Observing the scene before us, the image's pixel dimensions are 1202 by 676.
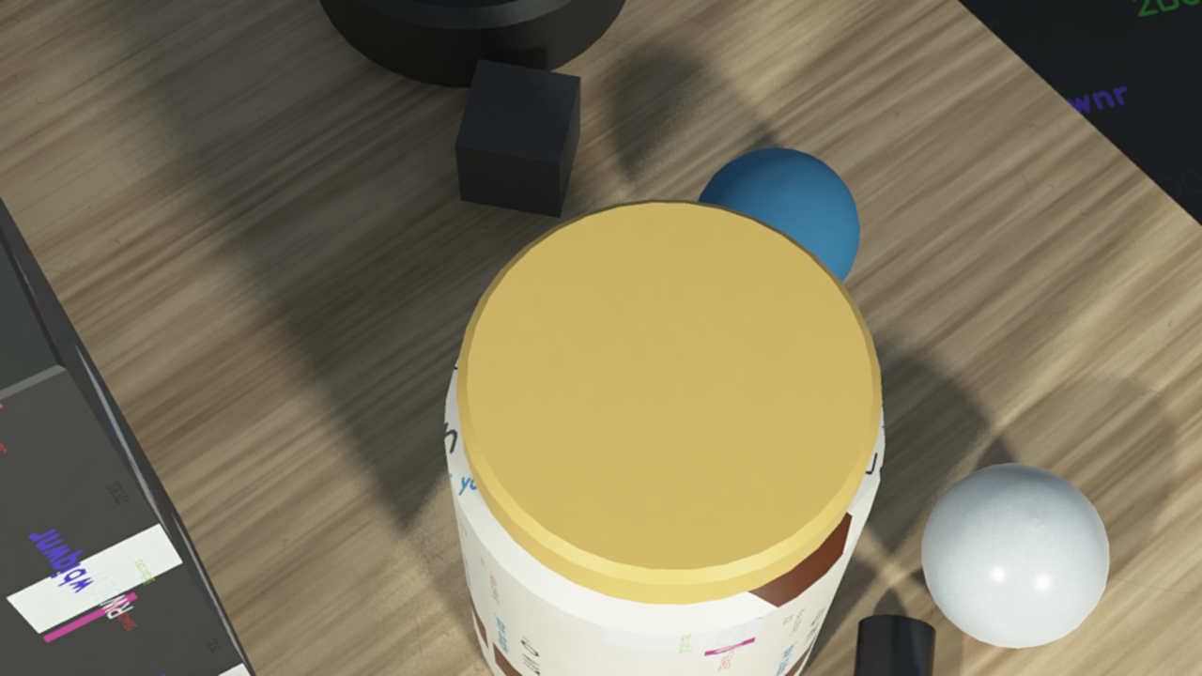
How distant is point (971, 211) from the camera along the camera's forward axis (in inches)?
18.77

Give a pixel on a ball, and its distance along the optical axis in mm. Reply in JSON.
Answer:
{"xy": [1015, 555], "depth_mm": 389}

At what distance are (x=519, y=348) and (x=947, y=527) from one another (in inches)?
5.17

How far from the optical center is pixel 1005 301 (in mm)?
465

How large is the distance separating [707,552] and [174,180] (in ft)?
0.773

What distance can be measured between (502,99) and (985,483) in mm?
159

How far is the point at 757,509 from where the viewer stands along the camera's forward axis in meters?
0.305

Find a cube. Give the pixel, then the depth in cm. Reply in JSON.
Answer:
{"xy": [518, 138], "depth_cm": 45.3}

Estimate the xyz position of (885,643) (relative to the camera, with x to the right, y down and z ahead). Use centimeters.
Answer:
(6.5, 7.0, 40.4)

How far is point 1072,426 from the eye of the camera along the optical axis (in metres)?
0.449

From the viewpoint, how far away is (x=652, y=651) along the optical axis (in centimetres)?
32.5

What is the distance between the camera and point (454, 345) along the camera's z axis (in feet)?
1.498

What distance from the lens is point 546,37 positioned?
475mm

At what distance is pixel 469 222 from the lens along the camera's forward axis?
47.3 centimetres

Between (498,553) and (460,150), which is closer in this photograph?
(498,553)

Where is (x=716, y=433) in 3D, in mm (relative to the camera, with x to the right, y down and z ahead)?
(21, 17, 311)

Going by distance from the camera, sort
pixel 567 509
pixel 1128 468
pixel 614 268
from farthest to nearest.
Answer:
pixel 1128 468 > pixel 614 268 > pixel 567 509

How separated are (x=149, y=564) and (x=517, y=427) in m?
0.068

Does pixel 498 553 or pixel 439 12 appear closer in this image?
pixel 498 553
